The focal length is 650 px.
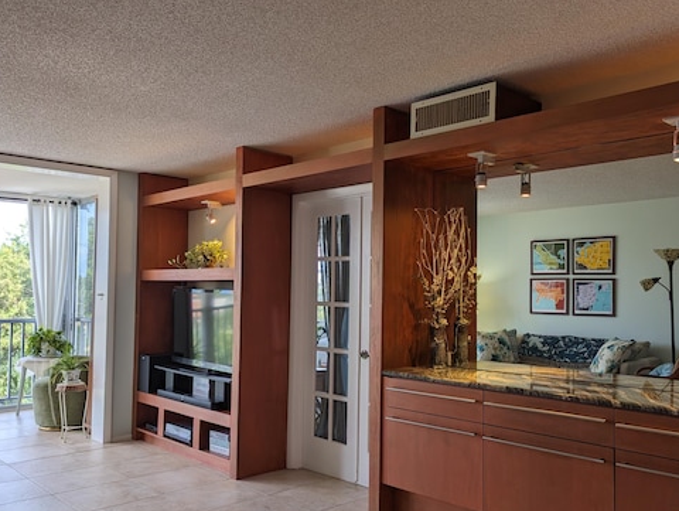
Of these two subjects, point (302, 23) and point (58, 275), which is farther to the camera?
point (58, 275)

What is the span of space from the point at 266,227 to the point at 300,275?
45 centimetres

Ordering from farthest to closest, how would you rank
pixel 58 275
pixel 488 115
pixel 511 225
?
pixel 58 275 → pixel 511 225 → pixel 488 115

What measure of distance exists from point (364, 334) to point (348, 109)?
1584 mm

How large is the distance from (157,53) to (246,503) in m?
2.68

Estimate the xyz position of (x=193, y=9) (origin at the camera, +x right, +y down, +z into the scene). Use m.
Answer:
(-0.53, -0.90, 2.44)

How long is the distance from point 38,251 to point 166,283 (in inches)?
79.4

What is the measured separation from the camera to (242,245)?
15.4ft

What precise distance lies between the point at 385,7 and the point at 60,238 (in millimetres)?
5827

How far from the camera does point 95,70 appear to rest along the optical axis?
314 centimetres

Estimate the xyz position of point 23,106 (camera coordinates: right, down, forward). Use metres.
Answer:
(-1.79, -0.84, 3.81)

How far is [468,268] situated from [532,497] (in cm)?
149

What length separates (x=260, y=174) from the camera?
456 cm

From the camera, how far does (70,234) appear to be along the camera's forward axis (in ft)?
23.9

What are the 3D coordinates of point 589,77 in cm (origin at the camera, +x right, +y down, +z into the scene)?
(119, -85, 304)

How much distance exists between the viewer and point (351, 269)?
460 centimetres

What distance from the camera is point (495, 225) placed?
12.9ft

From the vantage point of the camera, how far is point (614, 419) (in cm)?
258

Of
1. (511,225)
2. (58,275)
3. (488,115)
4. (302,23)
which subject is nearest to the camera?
(302,23)

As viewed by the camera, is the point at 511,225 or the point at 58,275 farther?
the point at 58,275

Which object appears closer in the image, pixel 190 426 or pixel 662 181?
pixel 662 181

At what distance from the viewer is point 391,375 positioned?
11.5ft

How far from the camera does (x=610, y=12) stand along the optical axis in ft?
7.68
